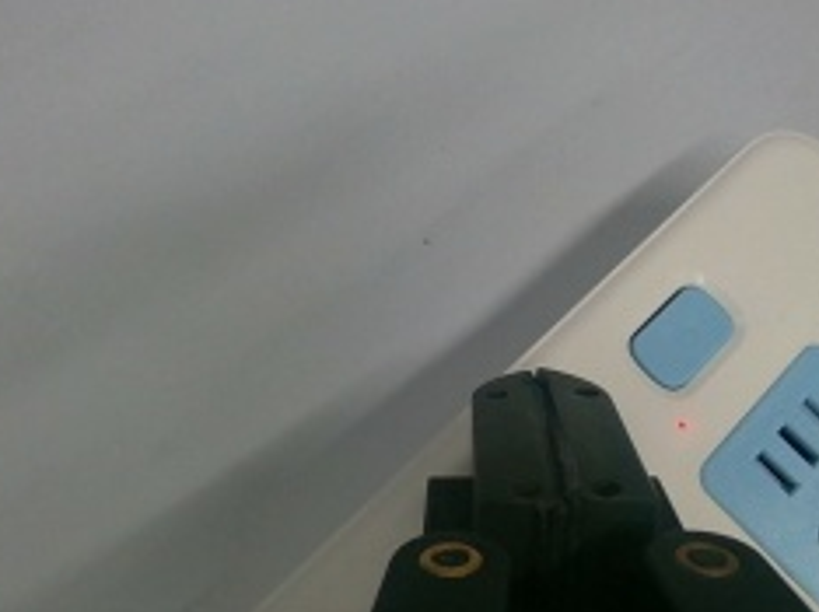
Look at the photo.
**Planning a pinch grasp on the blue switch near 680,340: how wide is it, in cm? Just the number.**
1.2

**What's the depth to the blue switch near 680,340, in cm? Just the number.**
12.6

